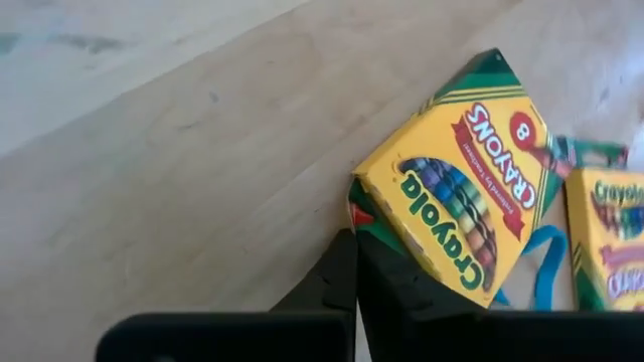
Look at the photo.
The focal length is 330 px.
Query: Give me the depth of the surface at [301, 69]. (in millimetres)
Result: 108 millimetres, roughly.
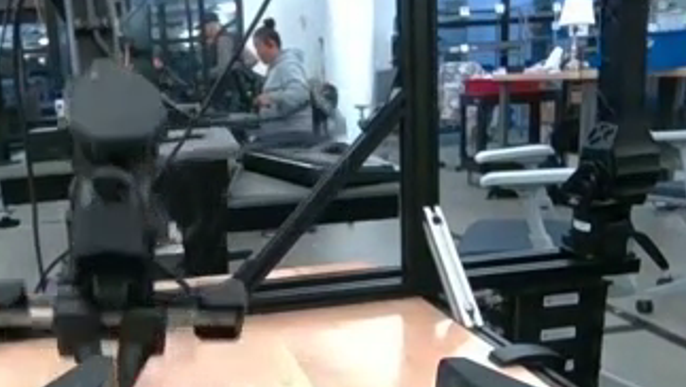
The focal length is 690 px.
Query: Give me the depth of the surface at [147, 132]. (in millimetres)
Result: 432 millimetres, roughly.
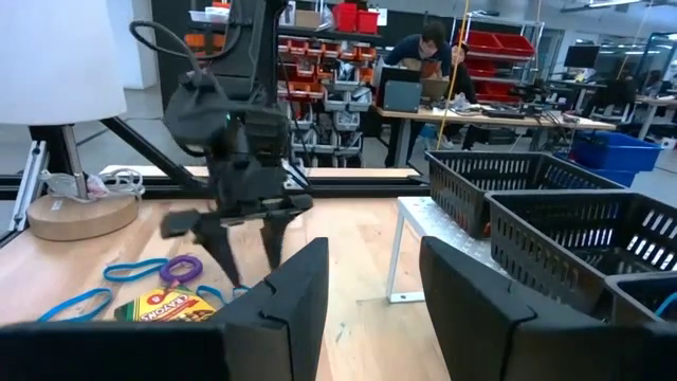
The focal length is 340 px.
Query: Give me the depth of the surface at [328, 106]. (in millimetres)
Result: 2239 millimetres, roughly.
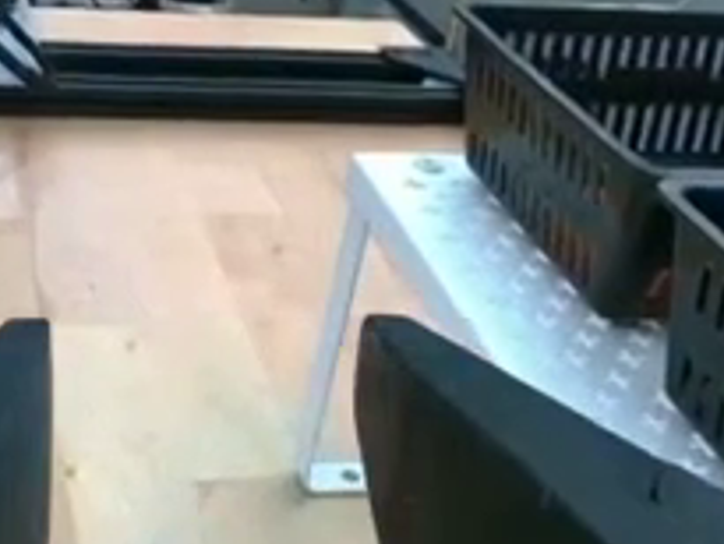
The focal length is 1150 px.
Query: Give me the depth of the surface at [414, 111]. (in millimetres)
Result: 753 millimetres, roughly.
